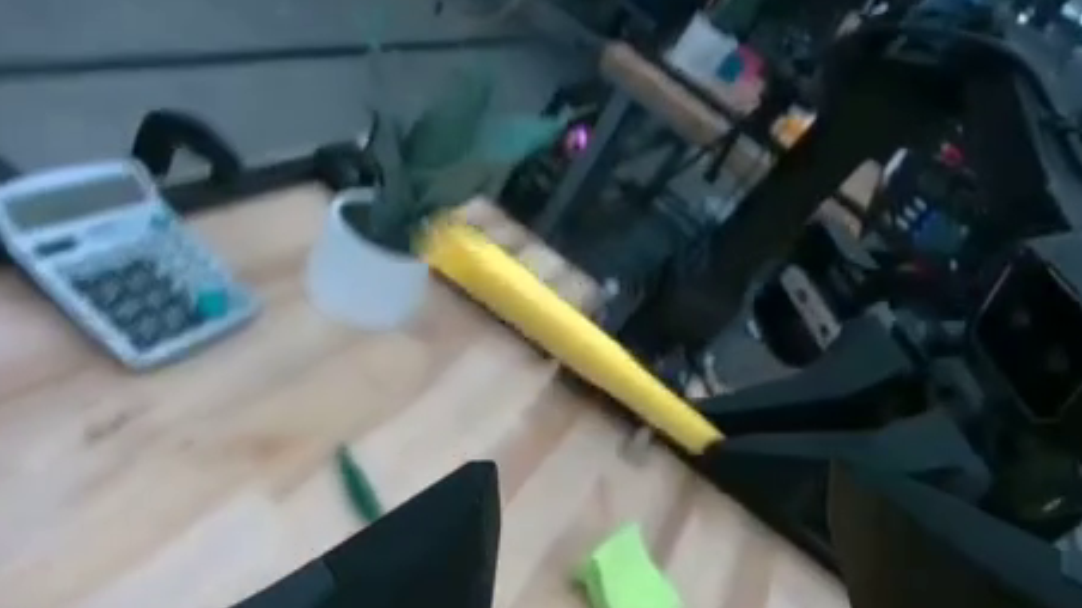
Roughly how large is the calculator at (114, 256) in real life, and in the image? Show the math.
True size ≈ 15.7 cm
Edges: (43, 174), (193, 347)
Size in the image = √((193 - 43)² + (347 - 174)²) = 229 px
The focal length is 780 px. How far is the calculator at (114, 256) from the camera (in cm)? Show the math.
Distance = focal length × true size / size in the image = 780 × 15.7 / 229 = 53.5 cm
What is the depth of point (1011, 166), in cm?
38.6
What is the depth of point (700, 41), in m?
2.22
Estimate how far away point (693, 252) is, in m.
0.67
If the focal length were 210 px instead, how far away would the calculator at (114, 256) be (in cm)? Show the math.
Distance = focal length × true size / size in the image = 210 × 15.7 / 229 = 14.4 cm
